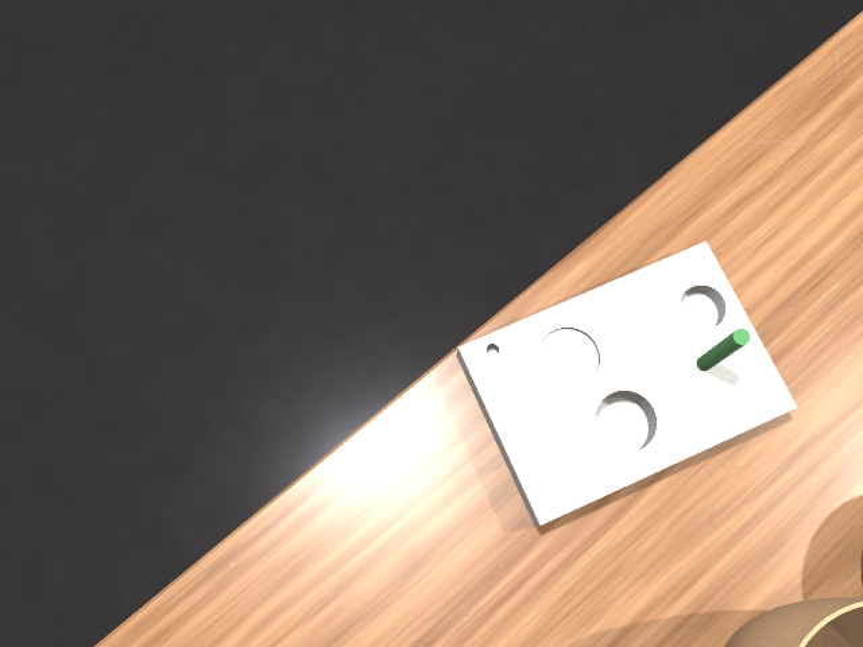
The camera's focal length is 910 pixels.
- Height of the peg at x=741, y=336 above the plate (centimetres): 6
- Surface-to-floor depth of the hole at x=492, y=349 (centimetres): 1
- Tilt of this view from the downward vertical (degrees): 15
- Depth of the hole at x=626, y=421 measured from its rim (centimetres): 2
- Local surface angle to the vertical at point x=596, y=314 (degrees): 90
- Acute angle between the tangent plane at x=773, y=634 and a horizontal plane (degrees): 88
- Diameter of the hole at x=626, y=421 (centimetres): 3
